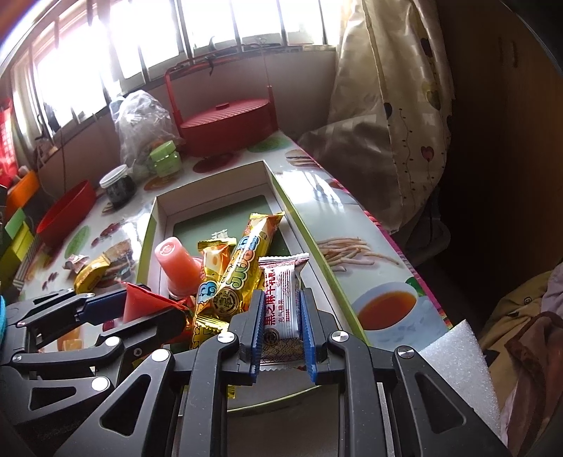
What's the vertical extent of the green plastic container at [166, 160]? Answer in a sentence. Its top is 0.062 meters up.
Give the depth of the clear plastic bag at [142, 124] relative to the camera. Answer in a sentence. The depth is 0.355 meters.
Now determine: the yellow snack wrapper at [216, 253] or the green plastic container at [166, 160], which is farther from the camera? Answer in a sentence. The green plastic container is farther.
